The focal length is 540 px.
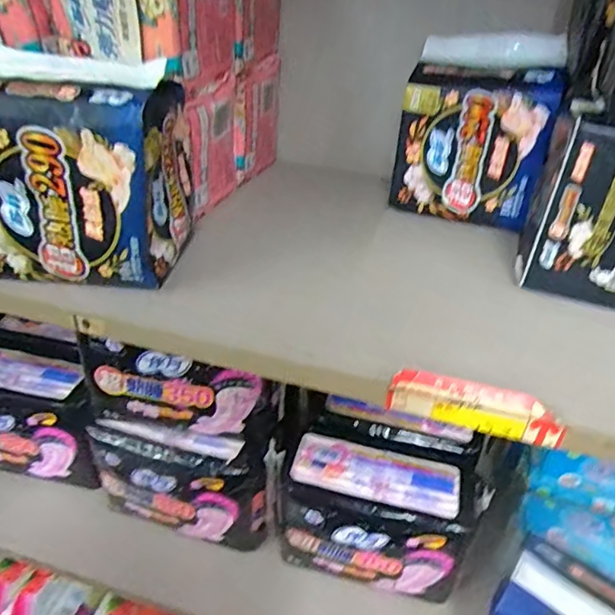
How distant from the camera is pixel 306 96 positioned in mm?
499

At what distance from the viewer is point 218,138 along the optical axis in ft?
1.34

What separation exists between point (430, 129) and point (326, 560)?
1.253 ft

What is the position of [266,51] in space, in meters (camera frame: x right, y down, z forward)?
(-0.035, -0.222, 0.460)

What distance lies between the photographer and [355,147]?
526 millimetres

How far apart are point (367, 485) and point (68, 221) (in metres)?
0.31

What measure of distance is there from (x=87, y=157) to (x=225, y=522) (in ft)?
1.16

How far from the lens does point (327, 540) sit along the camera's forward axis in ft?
1.53

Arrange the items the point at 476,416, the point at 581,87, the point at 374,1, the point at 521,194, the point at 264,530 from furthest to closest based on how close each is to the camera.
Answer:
the point at 264,530 → the point at 374,1 → the point at 521,194 → the point at 581,87 → the point at 476,416

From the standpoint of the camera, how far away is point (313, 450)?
480 millimetres

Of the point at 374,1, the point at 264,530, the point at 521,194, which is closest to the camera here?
the point at 521,194

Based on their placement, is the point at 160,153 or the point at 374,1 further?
the point at 374,1

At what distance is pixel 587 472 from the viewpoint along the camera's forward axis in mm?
475

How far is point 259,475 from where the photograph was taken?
0.47 m

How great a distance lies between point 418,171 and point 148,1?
225 mm

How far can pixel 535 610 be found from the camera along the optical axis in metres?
0.39

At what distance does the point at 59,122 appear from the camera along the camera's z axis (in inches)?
10.93

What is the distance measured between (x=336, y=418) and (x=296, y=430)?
0.04 m

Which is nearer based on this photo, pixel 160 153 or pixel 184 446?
pixel 160 153

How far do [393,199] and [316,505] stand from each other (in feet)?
0.87

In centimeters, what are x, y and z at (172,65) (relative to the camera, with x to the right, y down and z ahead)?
(-8.5, -15.2, 33.5)

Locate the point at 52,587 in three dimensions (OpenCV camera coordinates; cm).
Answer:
(-30.4, 33.5, 65.5)

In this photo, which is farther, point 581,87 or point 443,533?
point 443,533
